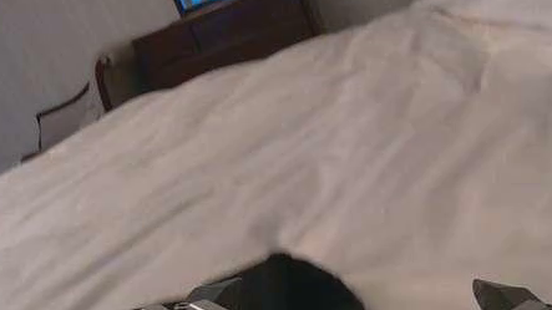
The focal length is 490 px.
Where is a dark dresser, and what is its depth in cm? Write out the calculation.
Pixel: (246, 26)
Edge pixels: (140, 69), (307, 2)
Size in pixels = sqrt((307 - 140)**2 + (69 - 2)**2) = 180 px
Actual size ~ 116.9 cm
Depth = focal length * actual size / size in pixels = 490 * 116.9 / 180 = 318.2 cm
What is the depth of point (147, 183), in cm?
64.0
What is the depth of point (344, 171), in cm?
45.9
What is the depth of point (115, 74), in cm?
305.0
